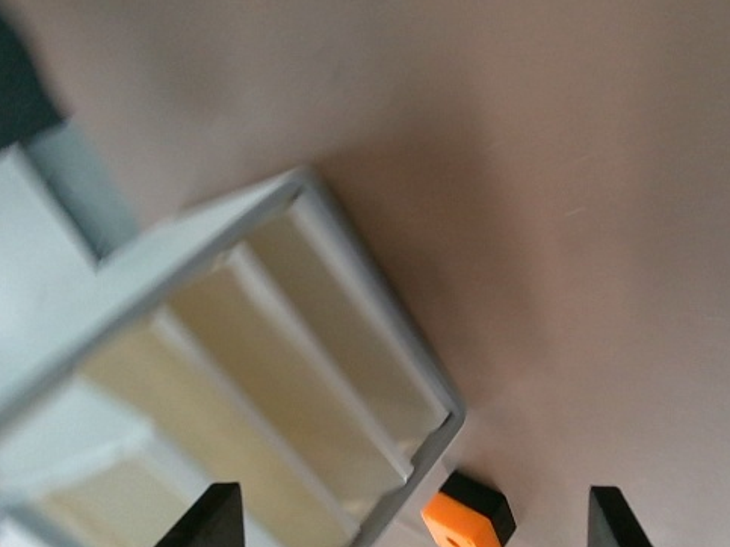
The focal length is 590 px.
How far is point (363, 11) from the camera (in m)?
0.325
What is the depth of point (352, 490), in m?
0.514
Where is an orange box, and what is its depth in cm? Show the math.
Location: (466, 519)
Edges: (432, 496), (506, 542)
Size in pixels = sqrt((506 - 432)^2 + (542 - 496)^2) = 87 px
Actual size ≈ 9.8 cm
Distance from the camera = focal length * actual size / size in pixels = 590 * 9.8 / 87 = 66.5 cm
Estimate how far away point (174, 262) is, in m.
0.413
